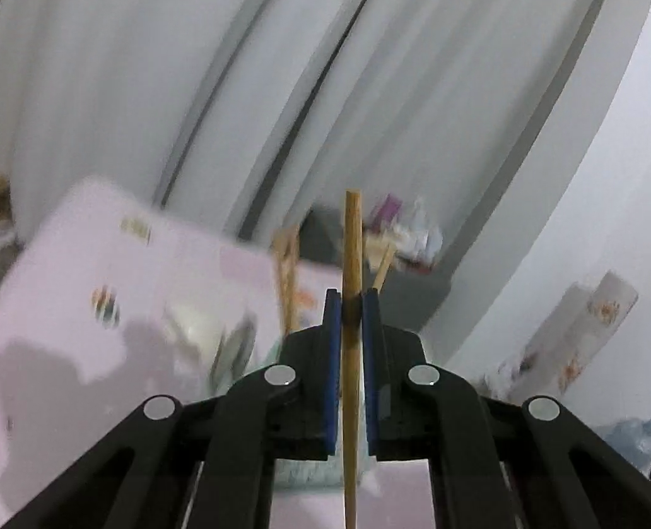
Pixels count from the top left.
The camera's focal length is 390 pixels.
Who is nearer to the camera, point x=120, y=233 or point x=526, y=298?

Point x=120, y=233

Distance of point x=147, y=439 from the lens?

61 millimeters

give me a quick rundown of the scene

A black two-fingered gripper is holding a thin wooden stick upright in front of a pale pinkish table. More wooden sticks and a greenish-white item are on the table behind it. Pale grey hanging folds or panels fill the background, with a dark grey container full of mixed items and a white wall to the right.

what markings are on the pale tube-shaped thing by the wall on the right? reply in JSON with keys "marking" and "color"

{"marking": "blotchy printed patches", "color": "orange-brown"}

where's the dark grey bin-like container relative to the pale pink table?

Behind the table

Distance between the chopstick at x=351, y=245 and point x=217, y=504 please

95 millimeters

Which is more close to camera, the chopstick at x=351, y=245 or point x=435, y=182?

The chopstick at x=351, y=245

